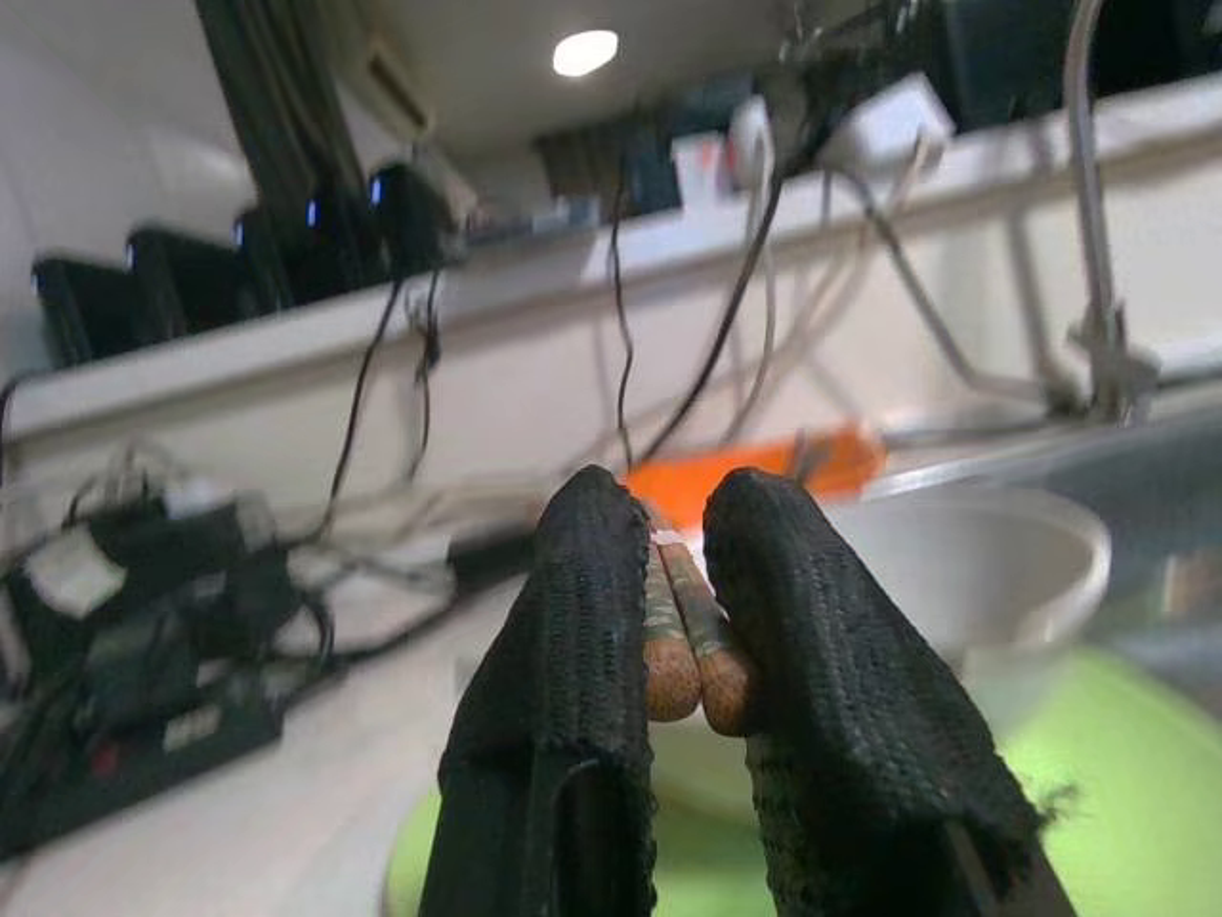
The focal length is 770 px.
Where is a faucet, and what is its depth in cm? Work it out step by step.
Position in the image: (1121, 377)
Edges: (1068, 44), (1125, 422)
Apparent size = √((1125 - 1068)² + (422 - 44)²) = 382 px
Physical size ≈ 28.4 cm
Depth = focal length · physical size / apparent size = 770 · 28.4 / 382 = 57.2 cm
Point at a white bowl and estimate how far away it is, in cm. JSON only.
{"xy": [995, 572], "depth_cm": 25.4}
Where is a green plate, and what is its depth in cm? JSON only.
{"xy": [1104, 839], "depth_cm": 18.8}
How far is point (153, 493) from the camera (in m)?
0.60
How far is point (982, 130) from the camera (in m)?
0.70
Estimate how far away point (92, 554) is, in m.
0.54
